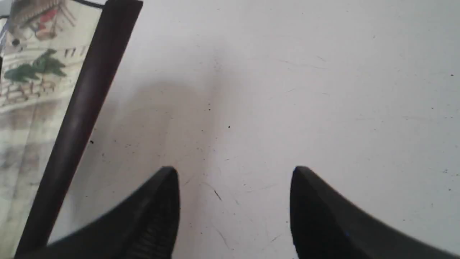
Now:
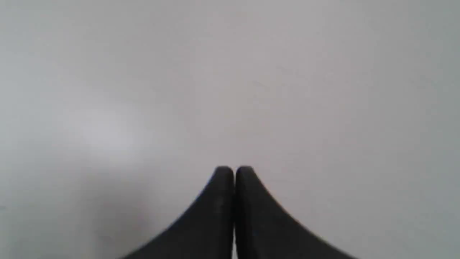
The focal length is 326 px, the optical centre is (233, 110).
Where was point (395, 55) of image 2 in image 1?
out of view
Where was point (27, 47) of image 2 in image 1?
out of view
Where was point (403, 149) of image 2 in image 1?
out of view
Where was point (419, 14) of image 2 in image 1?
out of view
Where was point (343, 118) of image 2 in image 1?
out of view
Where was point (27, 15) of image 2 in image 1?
out of view
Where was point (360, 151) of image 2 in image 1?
out of view
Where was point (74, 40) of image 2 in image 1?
out of view
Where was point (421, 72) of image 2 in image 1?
out of view
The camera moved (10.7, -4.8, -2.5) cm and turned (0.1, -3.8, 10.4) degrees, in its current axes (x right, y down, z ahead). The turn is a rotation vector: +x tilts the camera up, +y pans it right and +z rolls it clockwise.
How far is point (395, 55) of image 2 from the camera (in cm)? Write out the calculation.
In image 1: out of view, so can't triangulate
Depth by eye ≈ 24.0 cm
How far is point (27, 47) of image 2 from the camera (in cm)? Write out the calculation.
In image 1: out of view, so can't triangulate
Depth by eye ≈ 41.3 cm
